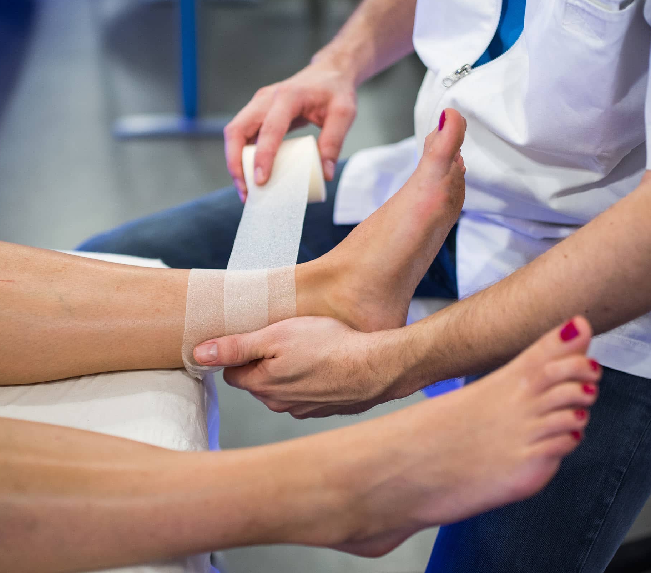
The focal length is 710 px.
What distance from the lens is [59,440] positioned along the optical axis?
0.64 m

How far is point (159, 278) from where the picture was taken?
0.83m

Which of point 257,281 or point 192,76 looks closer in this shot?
point 257,281

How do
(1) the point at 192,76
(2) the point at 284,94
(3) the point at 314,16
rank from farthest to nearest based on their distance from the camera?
(3) the point at 314,16
(1) the point at 192,76
(2) the point at 284,94

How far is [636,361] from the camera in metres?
0.78

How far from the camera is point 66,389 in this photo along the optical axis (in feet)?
2.56

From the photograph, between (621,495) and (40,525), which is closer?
(40,525)

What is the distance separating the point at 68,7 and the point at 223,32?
2.28ft

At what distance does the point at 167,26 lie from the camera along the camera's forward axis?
3.15 metres

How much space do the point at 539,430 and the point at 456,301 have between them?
0.27 metres

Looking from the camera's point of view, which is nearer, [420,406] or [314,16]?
[420,406]

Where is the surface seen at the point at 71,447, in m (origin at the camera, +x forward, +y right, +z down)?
(0.64, -0.23, 0.15)

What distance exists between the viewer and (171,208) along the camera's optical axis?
110 cm

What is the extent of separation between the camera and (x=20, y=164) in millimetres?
2193

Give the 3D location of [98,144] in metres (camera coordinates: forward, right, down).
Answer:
(2.32, -0.74, -0.47)

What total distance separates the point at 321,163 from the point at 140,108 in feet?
5.67

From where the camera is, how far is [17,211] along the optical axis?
1.99 metres

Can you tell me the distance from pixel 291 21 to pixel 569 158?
2.70 m

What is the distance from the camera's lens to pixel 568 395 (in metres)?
0.56

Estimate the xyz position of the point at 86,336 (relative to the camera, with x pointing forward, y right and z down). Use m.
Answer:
(0.78, -0.26, 0.06)

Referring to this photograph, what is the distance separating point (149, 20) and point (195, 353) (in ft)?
9.15

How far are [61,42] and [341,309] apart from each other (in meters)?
2.55

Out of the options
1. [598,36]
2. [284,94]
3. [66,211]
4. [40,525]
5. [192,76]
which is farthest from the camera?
[192,76]
